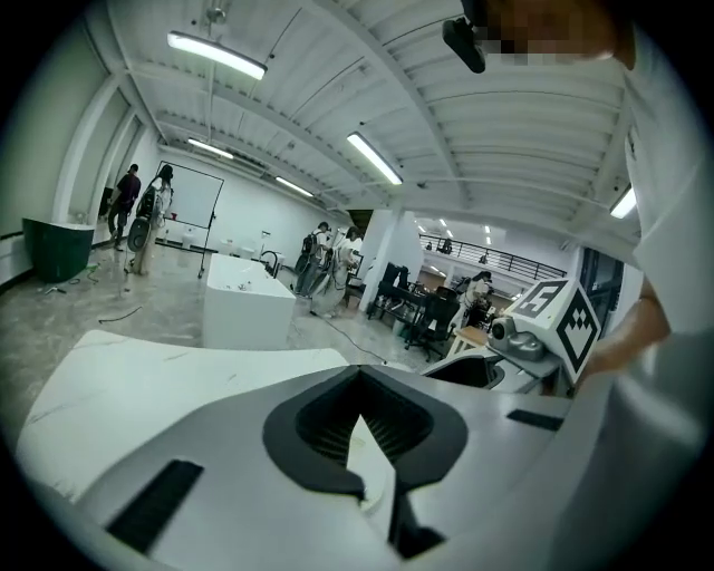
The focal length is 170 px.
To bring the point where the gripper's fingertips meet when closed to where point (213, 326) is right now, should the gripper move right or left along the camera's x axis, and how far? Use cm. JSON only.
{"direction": "left", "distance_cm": 116.9}

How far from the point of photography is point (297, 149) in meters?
2.906

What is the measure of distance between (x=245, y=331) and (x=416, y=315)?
262.2 centimetres

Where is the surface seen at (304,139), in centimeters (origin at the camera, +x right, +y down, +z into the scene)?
(-90.4, -245.8, 229.9)

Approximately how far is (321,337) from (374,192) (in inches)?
133.18

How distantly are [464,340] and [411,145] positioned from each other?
265.3 centimetres

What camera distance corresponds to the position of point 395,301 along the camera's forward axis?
3.647 meters

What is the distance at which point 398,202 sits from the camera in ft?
12.476

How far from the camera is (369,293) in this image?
13.256ft

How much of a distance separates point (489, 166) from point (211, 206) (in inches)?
174.09

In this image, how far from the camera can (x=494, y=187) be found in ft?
6.779

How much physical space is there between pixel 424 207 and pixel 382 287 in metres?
1.970

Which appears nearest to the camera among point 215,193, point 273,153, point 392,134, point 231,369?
point 231,369

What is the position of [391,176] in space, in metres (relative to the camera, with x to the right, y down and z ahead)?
(0.570, -1.778, 2.509)

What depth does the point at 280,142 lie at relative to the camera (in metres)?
2.687

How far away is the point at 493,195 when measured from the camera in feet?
7.442

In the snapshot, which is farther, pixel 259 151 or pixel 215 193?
pixel 259 151

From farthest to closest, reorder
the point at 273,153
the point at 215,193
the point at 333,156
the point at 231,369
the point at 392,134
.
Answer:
the point at 273,153
the point at 333,156
the point at 215,193
the point at 392,134
the point at 231,369

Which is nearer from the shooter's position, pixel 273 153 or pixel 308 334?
pixel 308 334

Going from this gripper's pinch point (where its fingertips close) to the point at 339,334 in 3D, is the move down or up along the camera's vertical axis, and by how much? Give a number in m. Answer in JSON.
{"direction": "down", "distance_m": 0.725}

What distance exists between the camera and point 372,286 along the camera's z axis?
158.57 inches

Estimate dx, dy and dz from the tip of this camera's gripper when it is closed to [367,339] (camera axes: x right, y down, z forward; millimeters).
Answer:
(167, 868, 2544)

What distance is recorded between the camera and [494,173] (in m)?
1.756

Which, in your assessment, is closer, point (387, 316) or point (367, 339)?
point (367, 339)

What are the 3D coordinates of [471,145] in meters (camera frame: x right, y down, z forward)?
(1.434, -1.728, 1.508)

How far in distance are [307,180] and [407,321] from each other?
173.25 inches

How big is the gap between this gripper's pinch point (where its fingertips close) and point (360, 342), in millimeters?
2502
